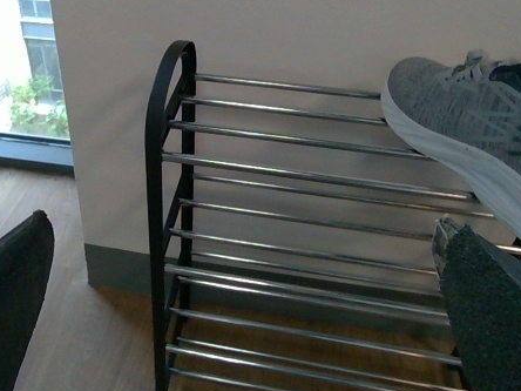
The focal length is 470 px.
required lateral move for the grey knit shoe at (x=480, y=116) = right
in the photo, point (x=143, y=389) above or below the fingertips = below
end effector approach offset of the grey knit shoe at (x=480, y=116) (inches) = 10.0
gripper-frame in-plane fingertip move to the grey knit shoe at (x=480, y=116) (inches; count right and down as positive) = [8.8, 4.4]
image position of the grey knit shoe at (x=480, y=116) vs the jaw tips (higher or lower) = higher
